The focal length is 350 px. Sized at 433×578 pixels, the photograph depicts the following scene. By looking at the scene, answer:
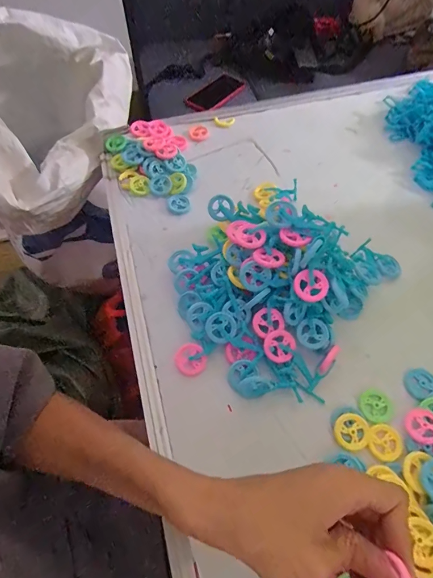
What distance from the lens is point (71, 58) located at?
631 millimetres

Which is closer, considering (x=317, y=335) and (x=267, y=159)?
(x=317, y=335)

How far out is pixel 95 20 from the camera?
2.420ft

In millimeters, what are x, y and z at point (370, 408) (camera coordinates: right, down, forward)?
(140, 109, 325)

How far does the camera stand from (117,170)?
478 mm

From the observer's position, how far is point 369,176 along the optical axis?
0.473m

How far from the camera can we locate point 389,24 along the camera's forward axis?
1007mm

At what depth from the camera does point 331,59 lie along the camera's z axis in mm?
1036

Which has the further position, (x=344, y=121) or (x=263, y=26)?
(x=263, y=26)

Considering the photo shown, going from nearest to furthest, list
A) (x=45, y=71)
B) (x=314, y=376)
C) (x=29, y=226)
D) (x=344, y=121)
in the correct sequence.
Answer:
(x=314, y=376) < (x=29, y=226) < (x=344, y=121) < (x=45, y=71)

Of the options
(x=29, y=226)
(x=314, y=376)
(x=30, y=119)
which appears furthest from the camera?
(x=30, y=119)

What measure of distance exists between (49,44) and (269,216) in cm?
56.3

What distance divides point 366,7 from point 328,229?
3.318 feet

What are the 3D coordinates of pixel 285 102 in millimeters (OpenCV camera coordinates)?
(109, -296, 556)

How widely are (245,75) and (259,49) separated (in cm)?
7.0

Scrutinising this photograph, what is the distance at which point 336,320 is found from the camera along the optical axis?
35.7 centimetres

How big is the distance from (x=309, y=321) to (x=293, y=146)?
0.961ft

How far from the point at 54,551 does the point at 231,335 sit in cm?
22.4

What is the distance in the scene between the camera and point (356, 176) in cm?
47.4

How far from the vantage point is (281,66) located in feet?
3.305

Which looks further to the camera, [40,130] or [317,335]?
[40,130]

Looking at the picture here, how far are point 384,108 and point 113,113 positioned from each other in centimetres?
44.2

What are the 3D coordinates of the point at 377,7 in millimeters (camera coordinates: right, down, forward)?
(445, -778, 962)
